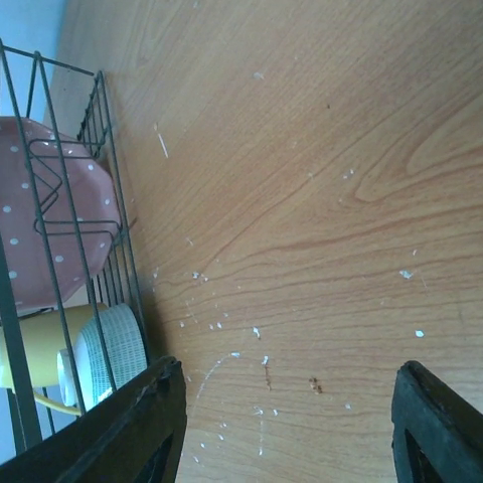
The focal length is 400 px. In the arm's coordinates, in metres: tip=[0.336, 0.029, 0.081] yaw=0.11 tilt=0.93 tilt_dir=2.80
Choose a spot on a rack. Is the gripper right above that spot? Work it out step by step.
Rack: pixel (115, 286)
Spot straight below the gripper: (446, 314)
Gap right in the picture ≈ -0.401 m
Gap up in the picture ≈ -0.062 m, ignoring height (the point only appears above the landing spot because of the viewpoint)
Picture right, in the arm's axes = (cos(yaw), sin(yaw)) = (cos(0.11), sin(0.11)) = (0.994, 0.110)
Picture up, in the arm's axes = (-sin(yaw), cos(yaw)) = (-0.110, 0.994)
Move = gap right * picture right + gap up * picture up = -0.401 * (0.994, 0.110) + (-0.062) * (-0.110, 0.994) = (-0.392, -0.106) m
Goal = tip + move = (0.336, 0.029) + (-0.392, -0.106) = (-0.056, -0.077) m
Distance to move = sqrt((-0.392)^2 + (-0.106)^2) = 0.406 m
Lined up (within 0.02 m)? 0.406 >= 0.02, so no
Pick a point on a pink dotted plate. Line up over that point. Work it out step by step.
Pink dotted plate: pixel (92, 188)
Spot straight below the gripper: (446, 314)
Gap right in the picture ≈ -0.376 m
Gap up in the picture ≈ 0.050 m
Picture right, in the arm's axes = (cos(yaw), sin(yaw)) = (cos(0.11), sin(0.11)) = (0.994, 0.110)
Picture up, in the arm's axes = (-sin(yaw), cos(yaw)) = (-0.110, 0.994)
Move = gap right * picture right + gap up * picture up = -0.376 * (0.994, 0.110) + 0.050 * (-0.110, 0.994) = (-0.379, 0.008) m
Goal = tip + move = (0.336, 0.029) + (-0.379, 0.008) = (-0.043, 0.037) m
Distance to move = sqrt((-0.379)^2 + 0.008^2) = 0.379 m
Lined up to begin with (within 0.02 m)? 0.379 >= 0.02, so no
